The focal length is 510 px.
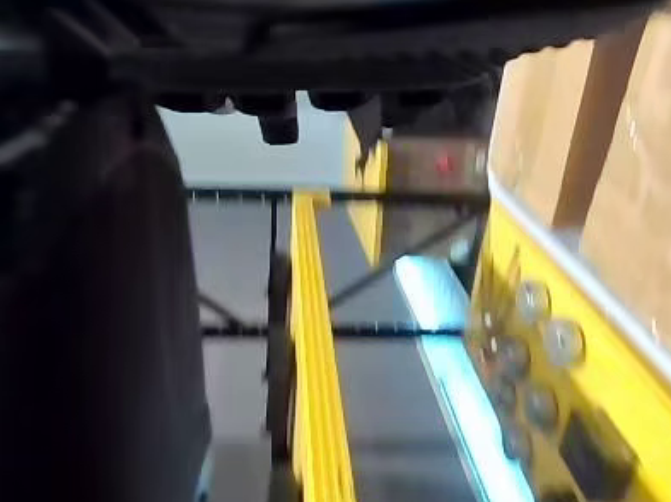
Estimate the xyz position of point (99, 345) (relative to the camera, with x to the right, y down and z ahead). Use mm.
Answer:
(-28, 11, 59)

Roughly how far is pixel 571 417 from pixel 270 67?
39.04 inches

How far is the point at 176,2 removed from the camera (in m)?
0.051

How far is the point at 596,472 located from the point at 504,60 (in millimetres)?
943

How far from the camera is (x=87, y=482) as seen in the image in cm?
6.2

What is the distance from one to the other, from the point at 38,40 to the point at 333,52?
3.4cm

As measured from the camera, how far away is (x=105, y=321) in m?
0.059

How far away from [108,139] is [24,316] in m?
0.022

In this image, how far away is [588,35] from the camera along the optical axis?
2.44 inches

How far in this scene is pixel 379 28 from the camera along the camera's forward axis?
5.7cm

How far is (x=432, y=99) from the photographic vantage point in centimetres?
9.1

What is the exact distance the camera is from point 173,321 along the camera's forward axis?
2.82 inches

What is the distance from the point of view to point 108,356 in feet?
0.199

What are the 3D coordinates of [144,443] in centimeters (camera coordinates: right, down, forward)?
(-2.6, 2.6, 7.0)

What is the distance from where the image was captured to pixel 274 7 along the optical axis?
5.3 cm

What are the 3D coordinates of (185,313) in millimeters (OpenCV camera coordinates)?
(-22, 9, 75)

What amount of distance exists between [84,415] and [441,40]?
6.1 centimetres
